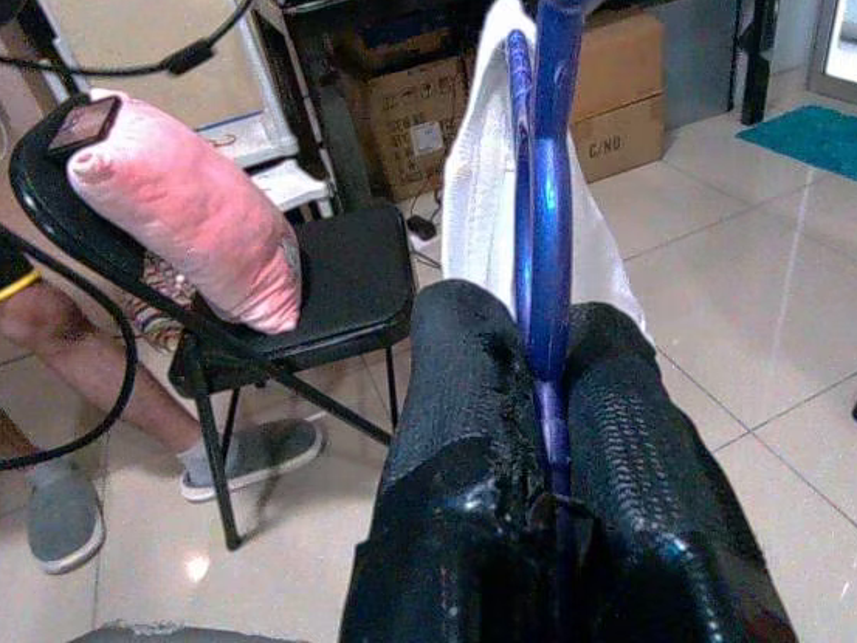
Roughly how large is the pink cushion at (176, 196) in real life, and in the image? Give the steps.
Actual size ≈ 33.8 cm
Endpoints: (107, 138), (299, 300)
Apparent size = √((299 - 107)² + (300 - 138)²) = 251 px
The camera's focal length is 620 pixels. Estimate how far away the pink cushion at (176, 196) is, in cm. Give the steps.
Distance from the camera = focal length · actual size / apparent size = 620 · 33.8 / 251 = 83.5 cm
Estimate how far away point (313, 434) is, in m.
1.191
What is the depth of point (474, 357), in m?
0.074
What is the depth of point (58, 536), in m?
1.060
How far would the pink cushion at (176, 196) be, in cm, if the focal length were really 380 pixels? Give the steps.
Distance from the camera = focal length · actual size / apparent size = 380 · 33.8 / 251 = 51.2 cm
